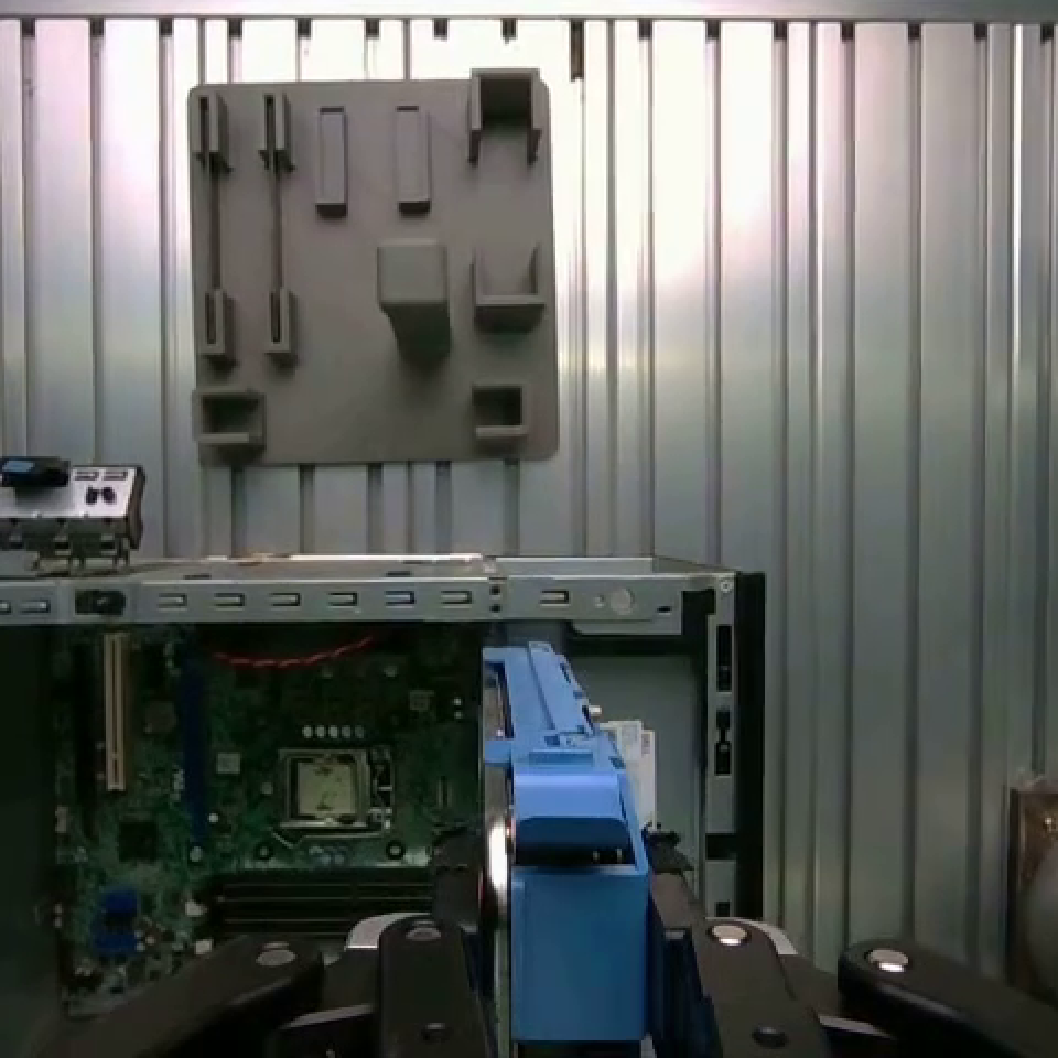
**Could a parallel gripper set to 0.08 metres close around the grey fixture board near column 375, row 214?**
no

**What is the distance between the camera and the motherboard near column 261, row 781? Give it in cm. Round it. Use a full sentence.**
The motherboard near column 261, row 781 is at a depth of 49 centimetres.

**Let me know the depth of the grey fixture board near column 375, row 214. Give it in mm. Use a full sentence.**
The grey fixture board near column 375, row 214 has a depth from the camera of 497 millimetres.

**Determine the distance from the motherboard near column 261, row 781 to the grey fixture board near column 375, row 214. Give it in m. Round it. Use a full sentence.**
As the crow flies, the motherboard near column 261, row 781 to the grey fixture board near column 375, row 214 is 0.33 metres.

